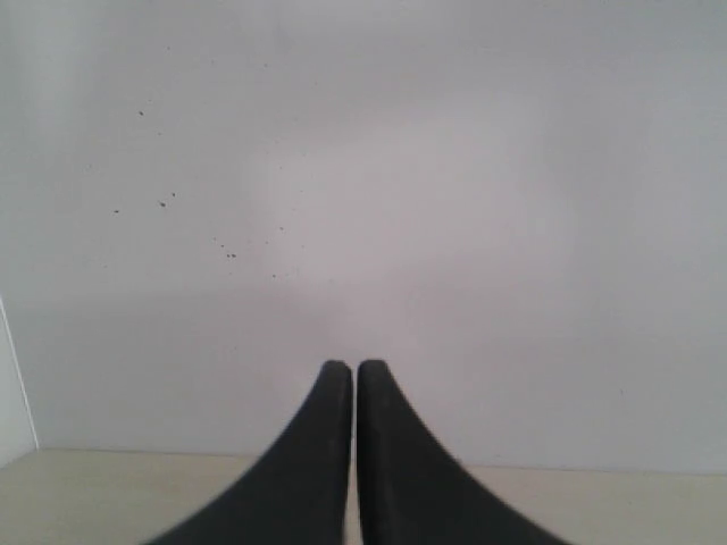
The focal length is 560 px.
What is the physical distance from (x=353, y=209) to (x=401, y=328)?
0.447 ft

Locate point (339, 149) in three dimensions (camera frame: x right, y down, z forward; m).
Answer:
(-0.022, -0.099, 0.550)

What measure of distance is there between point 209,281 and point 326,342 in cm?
14.6

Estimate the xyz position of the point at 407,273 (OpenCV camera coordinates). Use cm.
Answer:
(4.6, 2.3, 57.1)

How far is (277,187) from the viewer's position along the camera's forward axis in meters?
0.57

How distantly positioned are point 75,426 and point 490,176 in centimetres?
59.7

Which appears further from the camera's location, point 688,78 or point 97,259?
point 97,259

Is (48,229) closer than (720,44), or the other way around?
(720,44)

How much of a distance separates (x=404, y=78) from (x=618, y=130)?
7.63 inches

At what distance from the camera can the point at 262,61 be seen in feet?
1.79

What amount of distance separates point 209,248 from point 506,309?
319 mm

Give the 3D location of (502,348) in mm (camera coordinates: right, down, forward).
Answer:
(143, 99, 569)

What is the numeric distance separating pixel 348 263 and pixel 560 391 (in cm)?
24.9

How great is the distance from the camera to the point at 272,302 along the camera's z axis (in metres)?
0.61

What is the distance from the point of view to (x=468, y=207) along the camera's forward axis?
54.0 cm

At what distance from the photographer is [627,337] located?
21.05 inches

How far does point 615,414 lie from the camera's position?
560 mm

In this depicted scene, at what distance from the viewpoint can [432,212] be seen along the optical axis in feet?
1.80

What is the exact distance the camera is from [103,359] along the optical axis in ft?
2.23

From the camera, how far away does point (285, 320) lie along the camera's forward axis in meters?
0.61

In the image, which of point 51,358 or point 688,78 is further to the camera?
point 51,358
